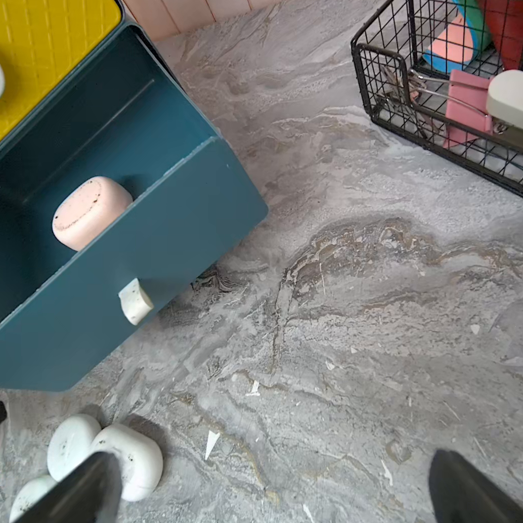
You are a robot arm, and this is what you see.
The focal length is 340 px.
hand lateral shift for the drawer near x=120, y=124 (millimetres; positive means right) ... -146
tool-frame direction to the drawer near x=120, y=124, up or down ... up
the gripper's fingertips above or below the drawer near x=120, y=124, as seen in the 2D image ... below
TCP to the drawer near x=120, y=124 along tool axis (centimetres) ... 27
